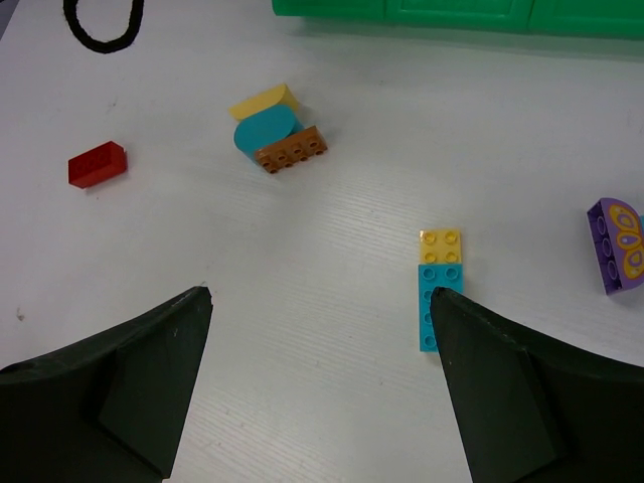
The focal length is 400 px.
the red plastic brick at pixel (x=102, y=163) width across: 3.6 centimeters
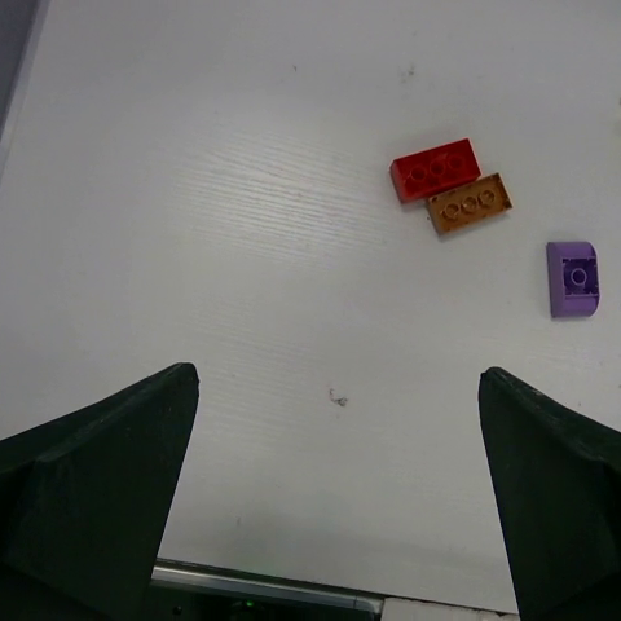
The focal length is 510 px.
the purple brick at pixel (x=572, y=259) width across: 3.7 centimeters
